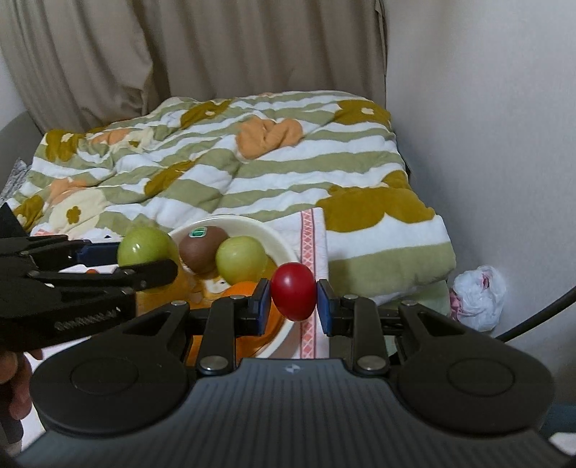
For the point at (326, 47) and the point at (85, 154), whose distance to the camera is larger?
point at (326, 47)

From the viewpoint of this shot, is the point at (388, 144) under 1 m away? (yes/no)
yes

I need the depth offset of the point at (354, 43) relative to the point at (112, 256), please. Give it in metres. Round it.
0.88

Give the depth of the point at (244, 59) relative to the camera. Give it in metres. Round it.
1.13

